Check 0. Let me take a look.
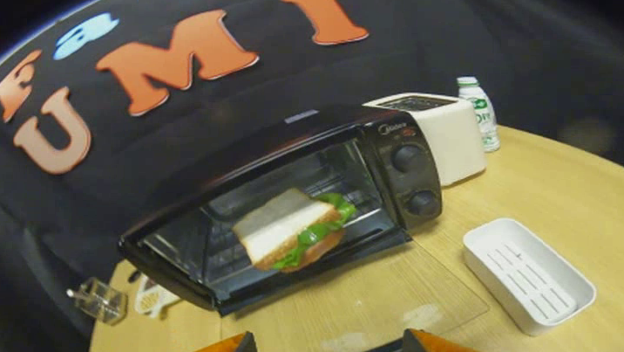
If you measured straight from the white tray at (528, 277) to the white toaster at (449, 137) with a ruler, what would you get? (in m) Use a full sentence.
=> distance from the white tray at (528, 277) to the white toaster at (449, 137) is roughly 0.250 meters
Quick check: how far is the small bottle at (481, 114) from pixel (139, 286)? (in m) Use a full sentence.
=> Measured point to point, the small bottle at (481, 114) and pixel (139, 286) are 0.870 meters apart.
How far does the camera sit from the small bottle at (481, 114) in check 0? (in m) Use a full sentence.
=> The picture puts the small bottle at (481, 114) in check 0 at a depth of 0.459 meters.
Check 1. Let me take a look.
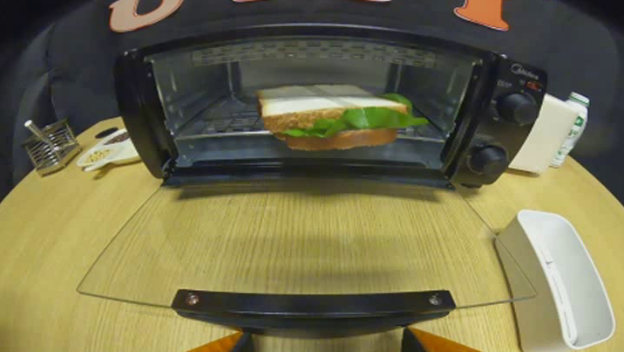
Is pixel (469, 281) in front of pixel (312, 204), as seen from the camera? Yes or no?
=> Yes.
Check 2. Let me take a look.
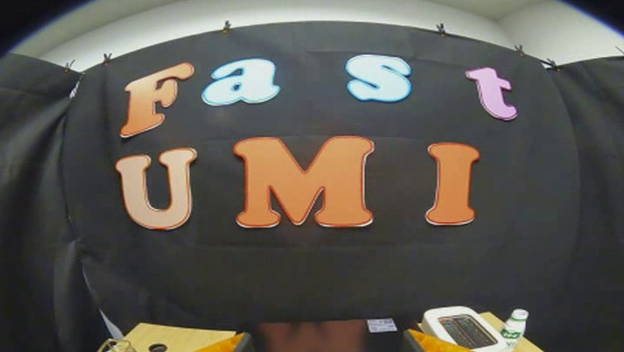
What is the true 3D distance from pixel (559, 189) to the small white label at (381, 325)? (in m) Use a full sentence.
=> Pixel (559, 189) and the small white label at (381, 325) are 0.890 meters apart.
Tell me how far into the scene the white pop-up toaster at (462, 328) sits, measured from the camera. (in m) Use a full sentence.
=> In this image, the depth of the white pop-up toaster at (462, 328) is roughly 0.467 meters.
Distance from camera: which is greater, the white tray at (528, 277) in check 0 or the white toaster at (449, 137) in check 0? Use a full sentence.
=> Looking at the white tray at (528, 277) in check 0 and the white toaster at (449, 137) in check 0, the one further back is the white toaster.
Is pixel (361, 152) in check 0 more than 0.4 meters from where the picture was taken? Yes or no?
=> No.
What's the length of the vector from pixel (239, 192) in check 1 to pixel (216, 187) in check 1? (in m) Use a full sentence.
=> distance from pixel (239, 192) in check 1 to pixel (216, 187) in check 1 is roughly 0.028 meters
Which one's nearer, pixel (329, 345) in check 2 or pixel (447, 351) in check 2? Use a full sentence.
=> Checking pixel (329, 345) in check 2 against pixel (447, 351) in check 2, the one with less depth is pixel (447, 351) in check 2.
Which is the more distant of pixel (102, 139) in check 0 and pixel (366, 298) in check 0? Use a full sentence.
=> Of pixel (102, 139) in check 0 and pixel (366, 298) in check 0, the more remote from the camera is pixel (102, 139) in check 0.
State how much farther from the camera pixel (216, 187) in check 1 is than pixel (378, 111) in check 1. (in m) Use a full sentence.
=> How much farther pixel (216, 187) in check 1 is than pixel (378, 111) in check 1 from the camera: 0.089 meters.
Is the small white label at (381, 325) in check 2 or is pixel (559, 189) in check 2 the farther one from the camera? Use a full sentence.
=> In terms of distance to the camera, between the small white label at (381, 325) in check 2 and pixel (559, 189) in check 2 the larger belongs to pixel (559, 189) in check 2.
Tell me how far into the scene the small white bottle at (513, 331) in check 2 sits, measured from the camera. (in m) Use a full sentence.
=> The small white bottle at (513, 331) in check 2 appears at a camera distance of 0.406 meters.
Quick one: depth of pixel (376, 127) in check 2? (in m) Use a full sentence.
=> Pixel (376, 127) in check 2 appears at a camera distance of 0.796 meters.
